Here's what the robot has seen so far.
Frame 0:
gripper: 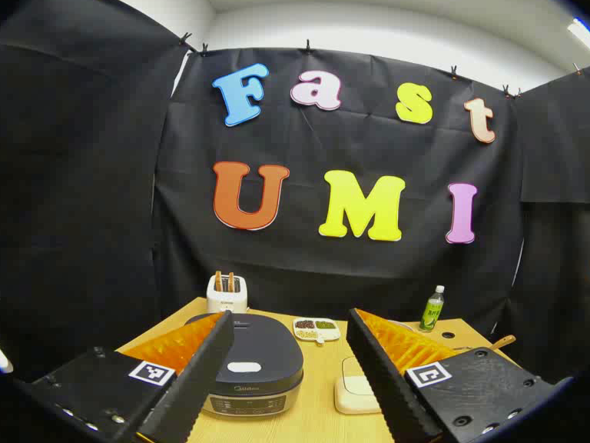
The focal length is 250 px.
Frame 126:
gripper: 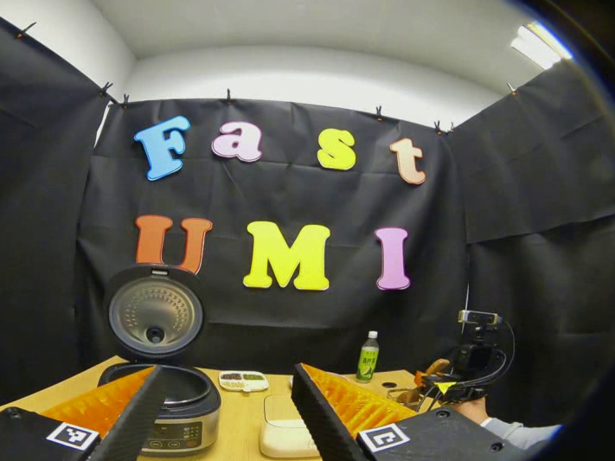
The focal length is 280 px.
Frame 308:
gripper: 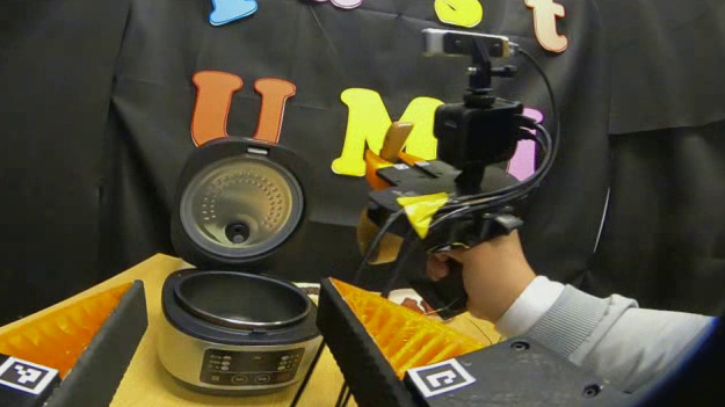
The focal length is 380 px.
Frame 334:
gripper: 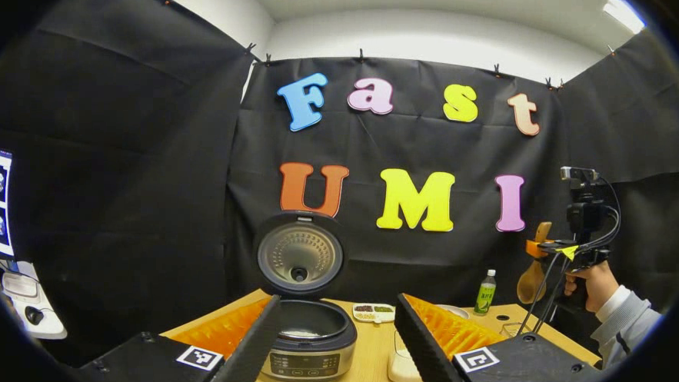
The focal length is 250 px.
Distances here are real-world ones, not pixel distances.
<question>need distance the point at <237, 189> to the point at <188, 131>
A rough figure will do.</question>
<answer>Straight line: 16 inches.</answer>
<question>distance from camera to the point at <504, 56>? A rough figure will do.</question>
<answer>Roughly 53 inches.</answer>
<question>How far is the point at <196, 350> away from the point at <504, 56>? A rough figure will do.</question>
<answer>90 inches or so.</answer>
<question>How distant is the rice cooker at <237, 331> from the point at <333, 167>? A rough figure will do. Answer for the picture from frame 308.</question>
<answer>Somewhere around 31 inches.</answer>
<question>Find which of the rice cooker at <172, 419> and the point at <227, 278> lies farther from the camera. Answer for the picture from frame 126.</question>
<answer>Looks like the point at <227, 278>.</answer>
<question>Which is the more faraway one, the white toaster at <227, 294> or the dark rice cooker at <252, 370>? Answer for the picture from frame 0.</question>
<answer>The white toaster sits farther back.</answer>
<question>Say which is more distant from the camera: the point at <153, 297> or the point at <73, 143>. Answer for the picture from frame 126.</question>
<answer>The point at <73, 143> is farther.</answer>
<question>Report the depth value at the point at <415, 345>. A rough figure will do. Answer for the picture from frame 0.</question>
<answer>That's 4 inches.</answer>
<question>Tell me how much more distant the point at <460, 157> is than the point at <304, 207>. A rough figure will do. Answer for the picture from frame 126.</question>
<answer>Roughly 7 inches farther from the camera.</answer>
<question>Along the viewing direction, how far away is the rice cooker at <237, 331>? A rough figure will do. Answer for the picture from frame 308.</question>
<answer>Somewhere near 16 inches.</answer>
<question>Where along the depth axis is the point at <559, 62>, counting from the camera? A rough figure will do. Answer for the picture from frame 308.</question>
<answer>47 inches.</answer>
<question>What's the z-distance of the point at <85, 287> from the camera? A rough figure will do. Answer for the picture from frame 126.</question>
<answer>I'd estimate 33 inches.</answer>
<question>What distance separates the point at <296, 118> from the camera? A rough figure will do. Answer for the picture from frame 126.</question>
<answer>The camera is 51 inches from the point at <296, 118>.</answer>
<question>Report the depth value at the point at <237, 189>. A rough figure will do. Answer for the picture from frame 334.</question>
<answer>It's roughly 44 inches from the lens.</answer>
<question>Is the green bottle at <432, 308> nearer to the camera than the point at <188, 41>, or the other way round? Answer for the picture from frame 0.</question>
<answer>I'd say the green bottle at <432, 308>.</answer>
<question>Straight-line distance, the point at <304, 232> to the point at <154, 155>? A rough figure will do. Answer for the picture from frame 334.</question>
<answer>Looks like 30 inches.</answer>
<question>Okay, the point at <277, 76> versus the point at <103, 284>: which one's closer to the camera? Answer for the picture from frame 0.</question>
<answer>The point at <103, 284> is closer to the camera.</answer>
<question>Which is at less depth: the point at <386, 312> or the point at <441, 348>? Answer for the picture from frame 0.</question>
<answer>The closer one is the point at <441, 348>.</answer>
